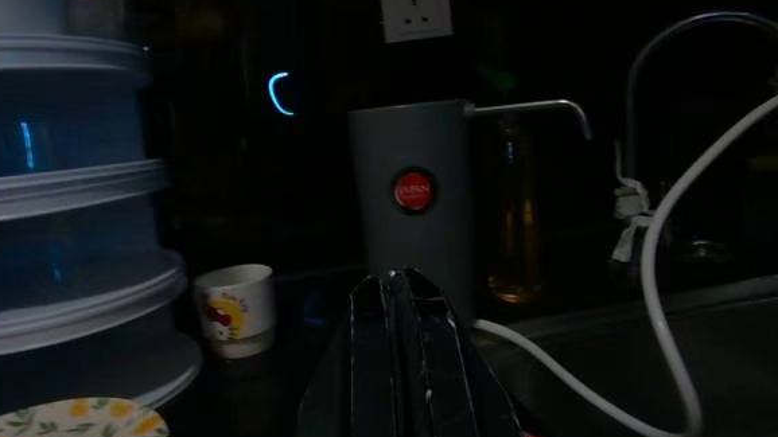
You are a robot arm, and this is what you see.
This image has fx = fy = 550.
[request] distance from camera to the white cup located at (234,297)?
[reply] 55.4 centimeters
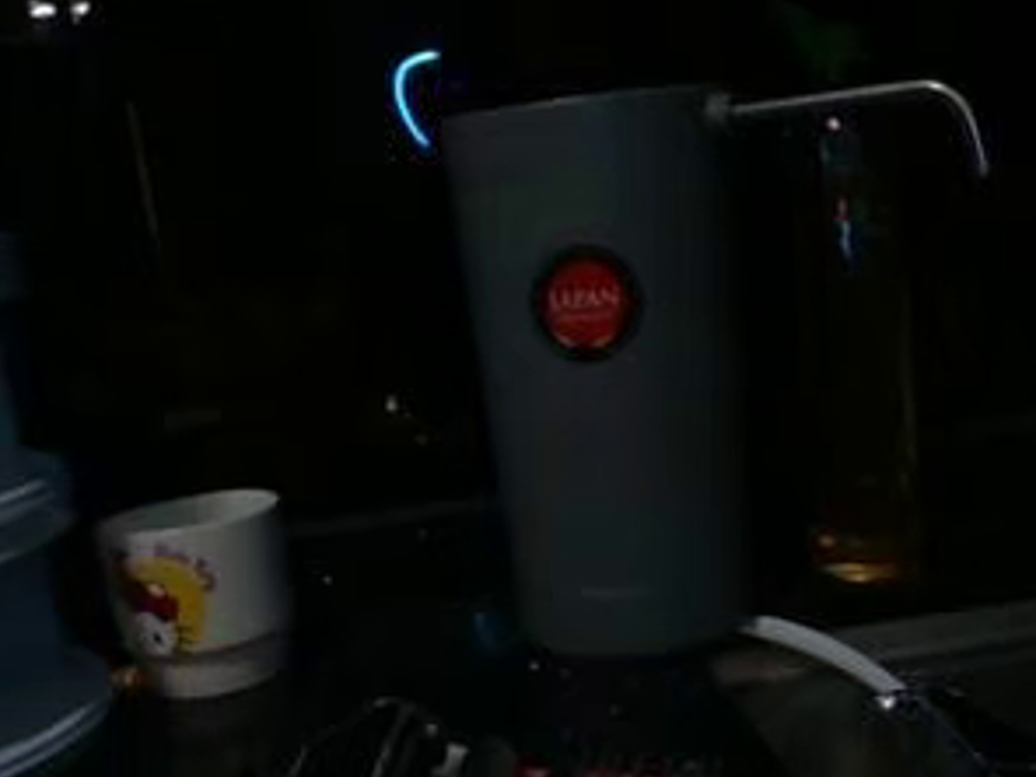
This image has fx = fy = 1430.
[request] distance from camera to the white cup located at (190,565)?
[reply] 63.4 centimeters
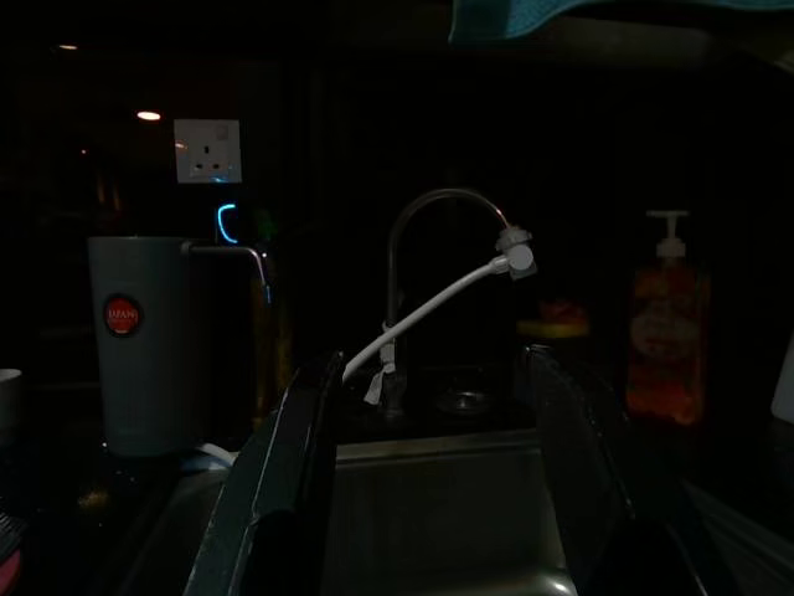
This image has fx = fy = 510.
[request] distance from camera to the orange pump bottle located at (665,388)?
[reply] 63.9 centimeters
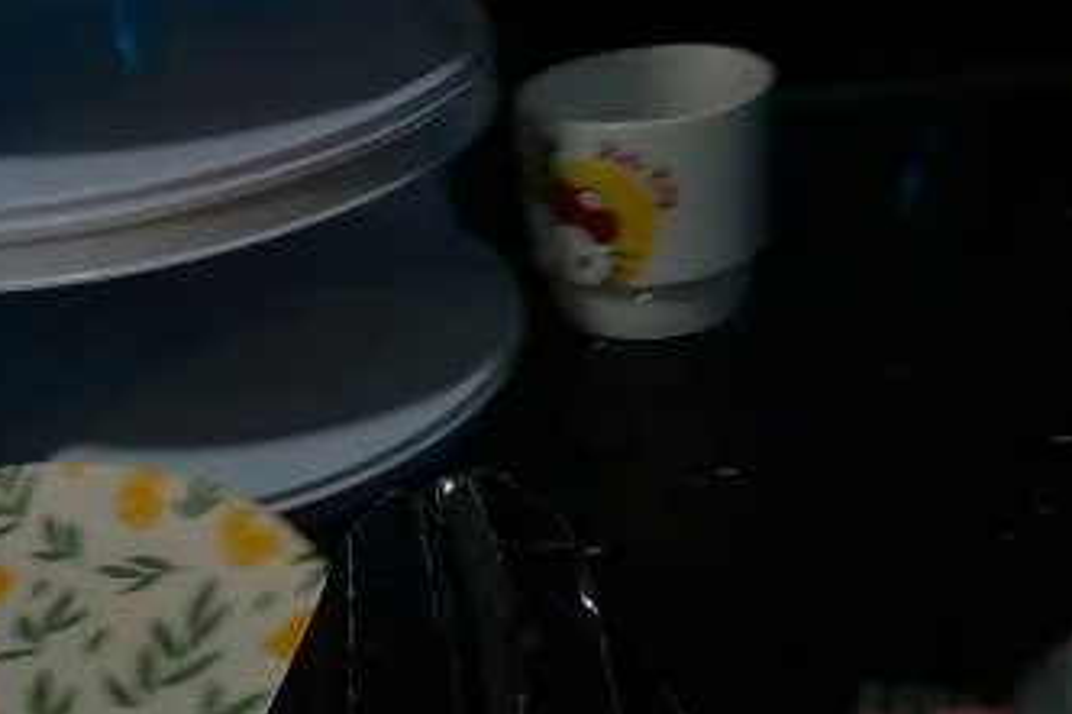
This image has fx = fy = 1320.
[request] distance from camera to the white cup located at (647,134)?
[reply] 41.3 centimeters
